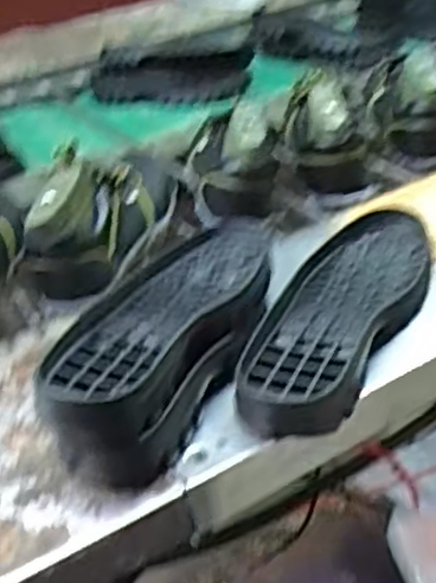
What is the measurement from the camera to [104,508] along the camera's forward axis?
0.524 meters

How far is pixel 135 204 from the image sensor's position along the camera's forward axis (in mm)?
864

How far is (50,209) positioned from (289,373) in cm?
31.6

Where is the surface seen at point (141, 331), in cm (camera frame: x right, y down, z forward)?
(-6.0, 3.1, 60.1)

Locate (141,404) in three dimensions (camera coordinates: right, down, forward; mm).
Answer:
(-50, 74, 503)

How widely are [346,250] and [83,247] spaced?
0.833 ft

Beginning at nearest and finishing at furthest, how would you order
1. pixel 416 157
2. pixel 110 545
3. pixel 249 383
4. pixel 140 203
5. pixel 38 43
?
pixel 110 545
pixel 249 383
pixel 140 203
pixel 416 157
pixel 38 43

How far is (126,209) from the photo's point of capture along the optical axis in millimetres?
862

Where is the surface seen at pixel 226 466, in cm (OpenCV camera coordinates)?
(0.6, 12.5, 54.9)

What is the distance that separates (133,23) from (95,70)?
32.2 centimetres

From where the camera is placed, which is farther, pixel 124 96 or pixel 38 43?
pixel 38 43

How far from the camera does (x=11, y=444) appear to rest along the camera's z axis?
1.916ft

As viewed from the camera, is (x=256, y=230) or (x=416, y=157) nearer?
(x=256, y=230)

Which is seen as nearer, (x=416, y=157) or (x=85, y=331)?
(x=85, y=331)

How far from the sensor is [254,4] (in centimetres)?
164.6

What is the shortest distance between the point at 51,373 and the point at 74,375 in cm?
1.7

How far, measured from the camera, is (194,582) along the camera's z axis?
121.6 cm

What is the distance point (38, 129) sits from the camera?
129.0cm

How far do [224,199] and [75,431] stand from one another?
408mm

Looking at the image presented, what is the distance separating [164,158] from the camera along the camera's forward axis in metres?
1.088

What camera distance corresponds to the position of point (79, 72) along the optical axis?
144.4 cm

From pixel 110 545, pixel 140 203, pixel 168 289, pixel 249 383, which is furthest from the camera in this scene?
pixel 140 203

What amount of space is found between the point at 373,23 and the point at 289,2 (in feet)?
1.214
